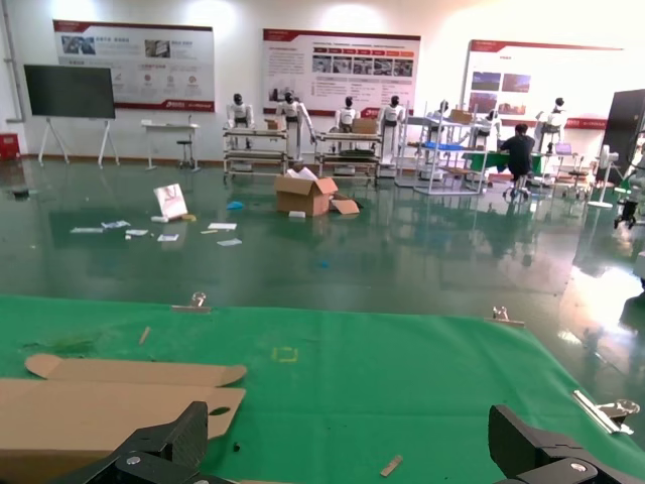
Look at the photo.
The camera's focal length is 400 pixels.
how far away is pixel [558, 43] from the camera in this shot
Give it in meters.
6.394 m.
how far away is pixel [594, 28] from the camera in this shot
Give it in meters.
6.303 m.
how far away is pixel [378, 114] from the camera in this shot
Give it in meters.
6.882 m.
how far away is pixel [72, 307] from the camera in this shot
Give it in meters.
0.733 m.
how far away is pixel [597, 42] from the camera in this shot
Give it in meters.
6.362 m.
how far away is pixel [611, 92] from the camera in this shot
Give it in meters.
6.580 m.
